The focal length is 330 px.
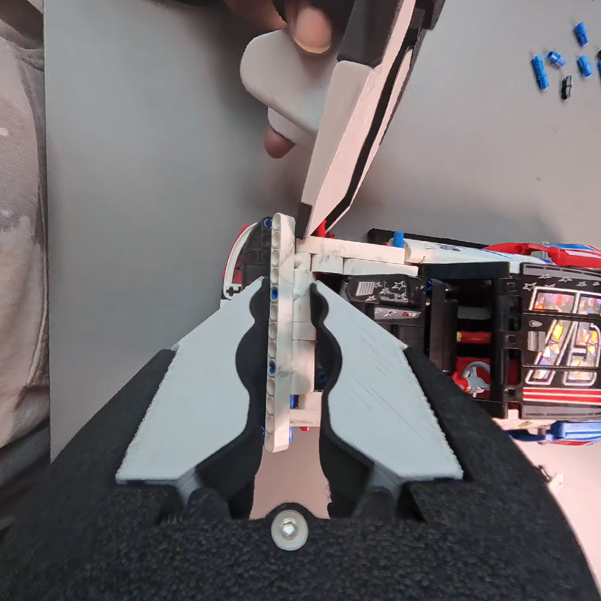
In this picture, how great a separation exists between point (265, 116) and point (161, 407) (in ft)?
0.598

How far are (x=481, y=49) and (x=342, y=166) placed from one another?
20.4 cm

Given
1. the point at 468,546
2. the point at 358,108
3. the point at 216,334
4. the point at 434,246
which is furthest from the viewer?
the point at 434,246

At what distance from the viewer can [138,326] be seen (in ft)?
0.560

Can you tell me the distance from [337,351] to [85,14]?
8.57 inches

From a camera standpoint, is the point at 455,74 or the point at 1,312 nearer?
the point at 1,312

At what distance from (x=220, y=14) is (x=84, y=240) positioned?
0.492 ft

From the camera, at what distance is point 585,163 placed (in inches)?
10.71

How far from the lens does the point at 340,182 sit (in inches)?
5.57

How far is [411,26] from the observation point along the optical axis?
155 millimetres

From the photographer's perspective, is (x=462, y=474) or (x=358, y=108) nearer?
(x=462, y=474)

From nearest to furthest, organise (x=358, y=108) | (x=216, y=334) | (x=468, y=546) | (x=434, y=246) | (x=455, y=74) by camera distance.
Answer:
(x=468, y=546) < (x=216, y=334) < (x=358, y=108) < (x=434, y=246) < (x=455, y=74)

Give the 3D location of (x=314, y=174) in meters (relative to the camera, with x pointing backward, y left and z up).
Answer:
(-0.134, -0.005, 0.049)

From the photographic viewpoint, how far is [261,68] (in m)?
0.138

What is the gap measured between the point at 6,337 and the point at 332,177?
155 mm

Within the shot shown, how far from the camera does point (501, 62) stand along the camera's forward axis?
25.5 centimetres

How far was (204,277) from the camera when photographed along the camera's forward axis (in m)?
0.182

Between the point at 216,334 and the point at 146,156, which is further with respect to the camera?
the point at 146,156

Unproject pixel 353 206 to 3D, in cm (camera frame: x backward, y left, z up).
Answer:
(-21.2, -3.2, 5.8)

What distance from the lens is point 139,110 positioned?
0.592ft

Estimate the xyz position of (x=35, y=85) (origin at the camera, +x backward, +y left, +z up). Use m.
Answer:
(-0.170, 0.134, 0.108)

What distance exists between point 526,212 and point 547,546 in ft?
0.843

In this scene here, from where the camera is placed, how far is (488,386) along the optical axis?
163 millimetres
